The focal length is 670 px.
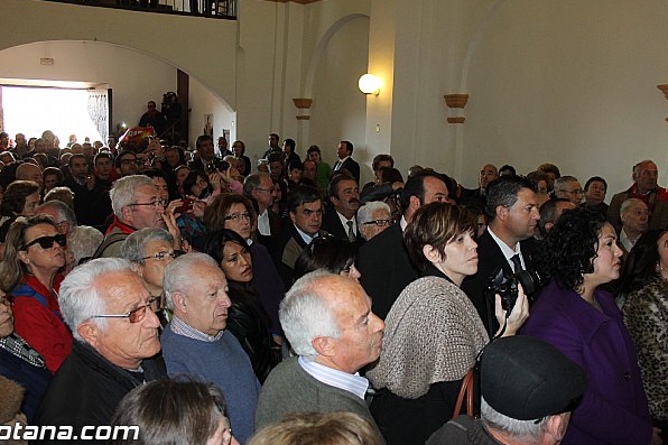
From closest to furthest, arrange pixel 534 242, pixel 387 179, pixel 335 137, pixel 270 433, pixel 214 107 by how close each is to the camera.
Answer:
pixel 270 433 → pixel 534 242 → pixel 387 179 → pixel 335 137 → pixel 214 107

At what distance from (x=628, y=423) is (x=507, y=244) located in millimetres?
1364

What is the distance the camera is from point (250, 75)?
1228 cm

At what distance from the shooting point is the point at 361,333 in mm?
1941

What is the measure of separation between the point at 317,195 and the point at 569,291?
242cm

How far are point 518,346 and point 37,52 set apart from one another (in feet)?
56.1

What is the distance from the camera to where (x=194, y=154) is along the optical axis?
10932mm

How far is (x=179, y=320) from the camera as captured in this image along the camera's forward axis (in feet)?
8.18

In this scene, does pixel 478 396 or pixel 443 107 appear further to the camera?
pixel 443 107

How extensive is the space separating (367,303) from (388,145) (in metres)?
7.58

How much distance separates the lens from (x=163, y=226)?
4.13m

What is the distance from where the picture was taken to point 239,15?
471 inches

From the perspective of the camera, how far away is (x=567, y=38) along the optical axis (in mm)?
8041

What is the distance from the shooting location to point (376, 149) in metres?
9.78

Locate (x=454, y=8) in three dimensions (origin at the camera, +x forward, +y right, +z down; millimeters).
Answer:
(9270, 1678, -2982)

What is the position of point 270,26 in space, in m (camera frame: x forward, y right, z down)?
(12.23, -1.16, -3.61)

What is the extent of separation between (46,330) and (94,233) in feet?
3.88

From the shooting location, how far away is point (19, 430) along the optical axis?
1.77m

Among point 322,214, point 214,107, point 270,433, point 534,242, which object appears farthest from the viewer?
point 214,107

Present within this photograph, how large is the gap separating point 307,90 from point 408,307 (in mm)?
10731

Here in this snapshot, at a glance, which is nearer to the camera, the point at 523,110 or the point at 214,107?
the point at 523,110

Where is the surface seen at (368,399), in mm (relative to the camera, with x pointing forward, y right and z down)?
(2597, 133, 688)

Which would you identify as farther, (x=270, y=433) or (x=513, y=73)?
(x=513, y=73)
